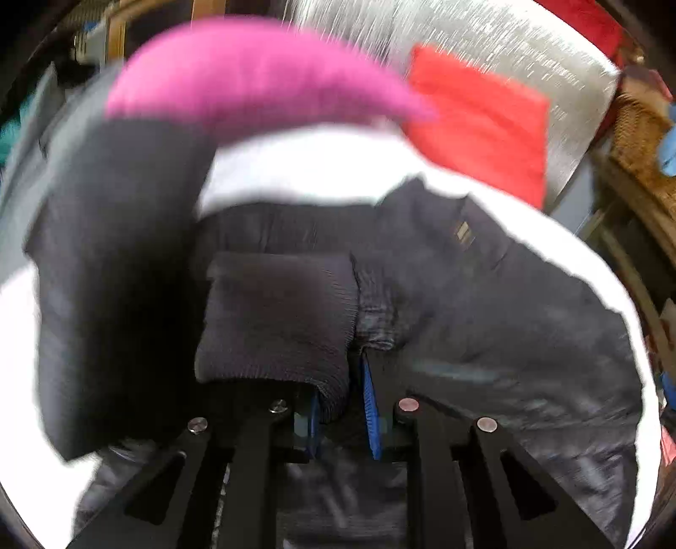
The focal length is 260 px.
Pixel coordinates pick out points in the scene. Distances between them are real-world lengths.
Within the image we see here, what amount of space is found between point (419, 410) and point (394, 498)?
83 millimetres

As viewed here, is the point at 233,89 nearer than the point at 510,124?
Yes

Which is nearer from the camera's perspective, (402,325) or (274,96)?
(402,325)

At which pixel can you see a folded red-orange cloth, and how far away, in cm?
[482, 127], 43.8 cm

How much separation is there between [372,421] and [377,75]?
33.5 cm

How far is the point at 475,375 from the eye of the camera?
5.92 inches

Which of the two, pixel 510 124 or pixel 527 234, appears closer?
pixel 527 234

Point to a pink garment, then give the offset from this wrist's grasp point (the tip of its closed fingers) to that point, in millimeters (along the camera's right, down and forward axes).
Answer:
(254,80), offset (-75, -223, 38)

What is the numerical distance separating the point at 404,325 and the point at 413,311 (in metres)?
0.015

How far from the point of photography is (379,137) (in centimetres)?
30.7

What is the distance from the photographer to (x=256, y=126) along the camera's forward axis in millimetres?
243

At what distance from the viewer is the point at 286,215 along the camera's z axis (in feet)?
0.679

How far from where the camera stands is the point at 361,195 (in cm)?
26.7

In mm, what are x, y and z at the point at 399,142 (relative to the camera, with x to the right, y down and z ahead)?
(90, -213, 327)

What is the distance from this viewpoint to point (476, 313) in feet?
0.599

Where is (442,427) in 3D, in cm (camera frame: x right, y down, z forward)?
(3.1, 4.0, 6.3)

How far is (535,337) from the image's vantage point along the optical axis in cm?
17.6

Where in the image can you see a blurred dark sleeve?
[110, 262]

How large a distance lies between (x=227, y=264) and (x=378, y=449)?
0.130 metres

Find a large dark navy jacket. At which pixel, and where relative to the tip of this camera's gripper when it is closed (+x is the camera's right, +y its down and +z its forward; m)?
[486,304], offset (0.124, -0.021, 0.058)

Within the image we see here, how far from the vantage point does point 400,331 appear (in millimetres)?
164

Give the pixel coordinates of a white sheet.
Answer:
[304,169]
